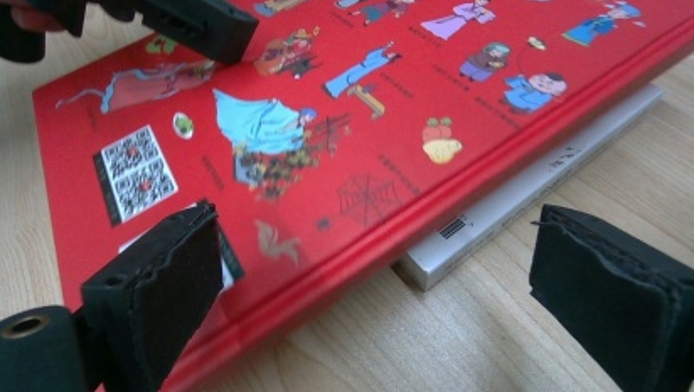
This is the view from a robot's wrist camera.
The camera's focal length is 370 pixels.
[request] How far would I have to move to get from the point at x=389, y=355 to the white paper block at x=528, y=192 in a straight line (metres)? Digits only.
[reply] 0.075
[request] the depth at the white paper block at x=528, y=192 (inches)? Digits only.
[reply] 5.2
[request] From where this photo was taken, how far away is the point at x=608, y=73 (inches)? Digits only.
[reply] 5.1
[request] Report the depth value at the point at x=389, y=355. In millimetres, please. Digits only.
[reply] 122
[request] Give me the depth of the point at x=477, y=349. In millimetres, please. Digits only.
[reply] 120
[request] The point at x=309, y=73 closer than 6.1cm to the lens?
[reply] No
